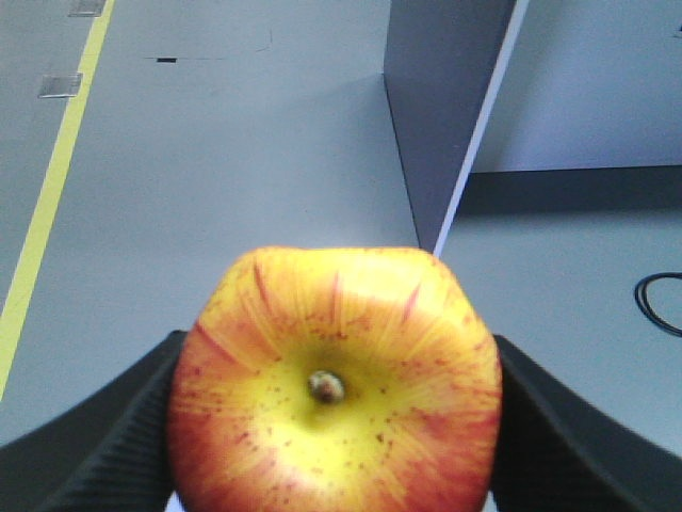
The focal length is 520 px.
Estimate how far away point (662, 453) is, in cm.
7.7
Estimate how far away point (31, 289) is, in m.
1.250
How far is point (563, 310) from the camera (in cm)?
127.3
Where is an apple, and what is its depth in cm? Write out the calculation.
Pixel: (337, 379)
Edge pixels: (174, 379), (500, 379)
Apparent size = 500 - 174 = 326 px
True size ≈ 6.0 cm
Depth = focal length · true size / apparent size = 520 · 6.0 / 326 = 9.6 cm
